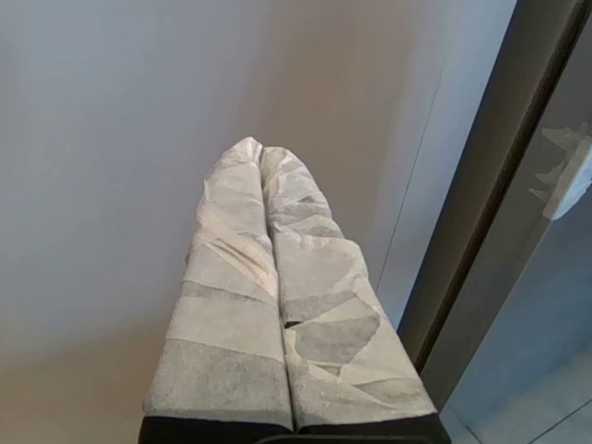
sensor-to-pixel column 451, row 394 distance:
81.6 centimeters
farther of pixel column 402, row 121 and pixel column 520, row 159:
pixel column 520, row 159
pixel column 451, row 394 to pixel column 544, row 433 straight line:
37.9 centimeters
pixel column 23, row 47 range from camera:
24.4 centimeters
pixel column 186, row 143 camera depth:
34.5 centimeters
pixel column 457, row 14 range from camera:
42.5 centimeters
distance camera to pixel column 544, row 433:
108.9 centimeters
